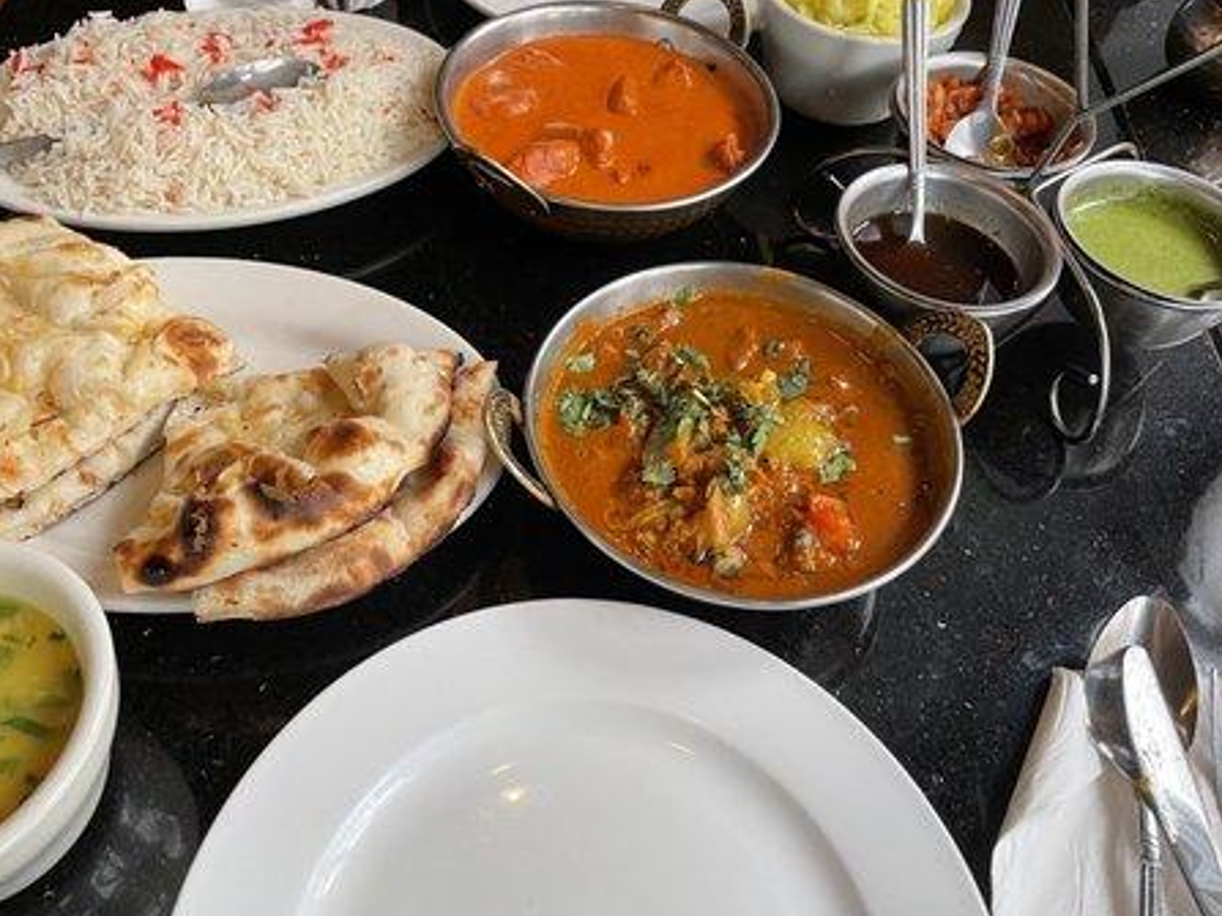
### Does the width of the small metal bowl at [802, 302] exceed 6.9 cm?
yes

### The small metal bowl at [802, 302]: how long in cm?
19.6 cm

